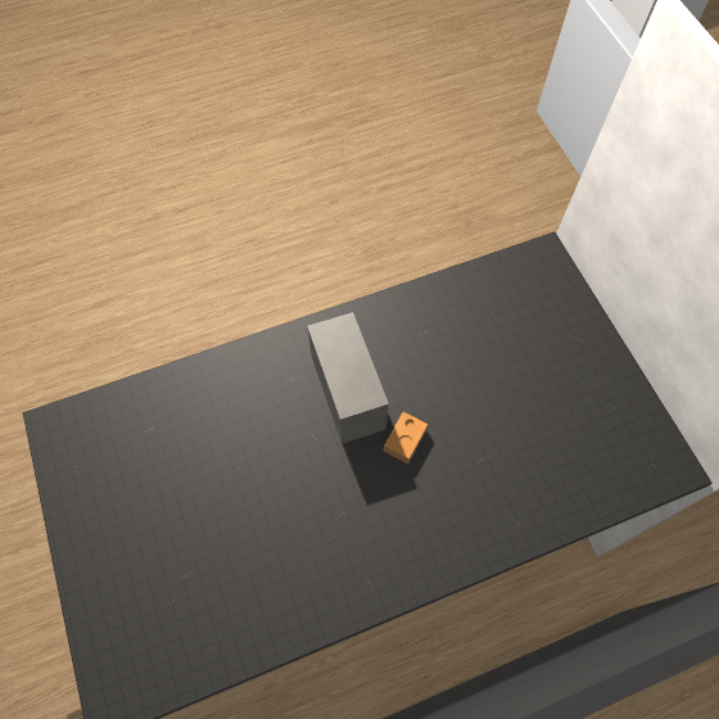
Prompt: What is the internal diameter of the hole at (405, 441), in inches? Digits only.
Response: 0.9

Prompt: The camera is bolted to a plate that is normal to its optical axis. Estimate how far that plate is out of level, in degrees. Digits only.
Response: 25

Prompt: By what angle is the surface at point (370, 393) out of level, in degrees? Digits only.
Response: 0

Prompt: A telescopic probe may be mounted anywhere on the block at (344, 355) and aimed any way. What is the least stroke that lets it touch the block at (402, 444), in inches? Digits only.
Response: 0.5

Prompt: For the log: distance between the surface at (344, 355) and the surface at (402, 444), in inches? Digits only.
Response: 6.9

